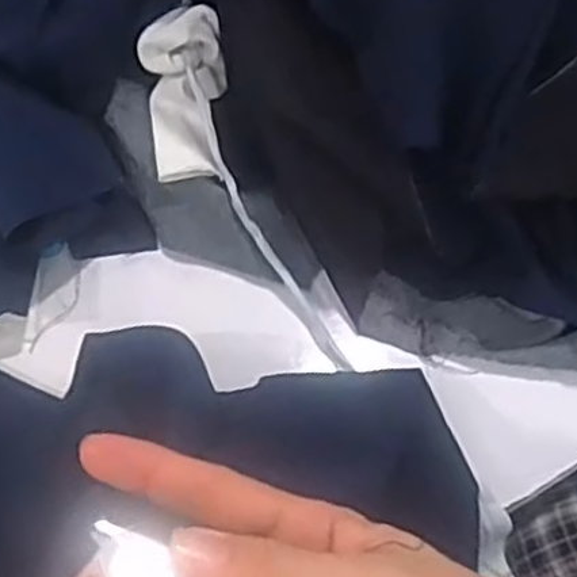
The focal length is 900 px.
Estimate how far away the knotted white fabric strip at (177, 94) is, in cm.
48.3
